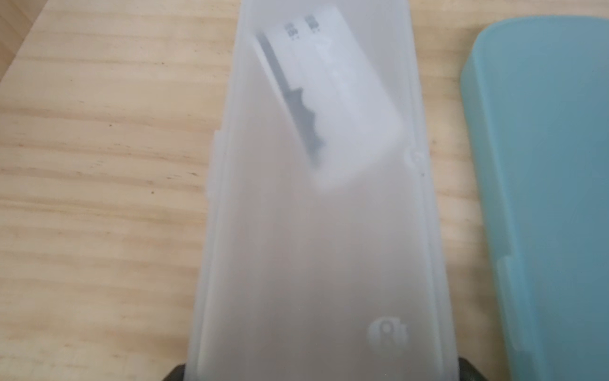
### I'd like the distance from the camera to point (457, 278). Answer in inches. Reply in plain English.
The camera sees point (457, 278) at a depth of 4.3 inches.

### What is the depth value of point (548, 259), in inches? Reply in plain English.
Measured from the camera, point (548, 259) is 3.7 inches away.

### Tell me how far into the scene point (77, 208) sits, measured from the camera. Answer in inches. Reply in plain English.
The distance between the lens and point (77, 208) is 5.1 inches.

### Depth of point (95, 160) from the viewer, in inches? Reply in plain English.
The estimated depth of point (95, 160) from the camera is 5.4 inches.

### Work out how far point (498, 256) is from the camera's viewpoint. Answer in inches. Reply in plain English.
Seen from the camera, point (498, 256) lies at a depth of 4.1 inches.

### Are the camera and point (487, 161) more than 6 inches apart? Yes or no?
no

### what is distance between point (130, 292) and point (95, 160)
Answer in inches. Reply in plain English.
A string stretched from point (130, 292) to point (95, 160) would measure 2.3 inches.

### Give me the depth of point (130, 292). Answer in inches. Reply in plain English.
The distance between the camera and point (130, 292) comes out to 4.5 inches.

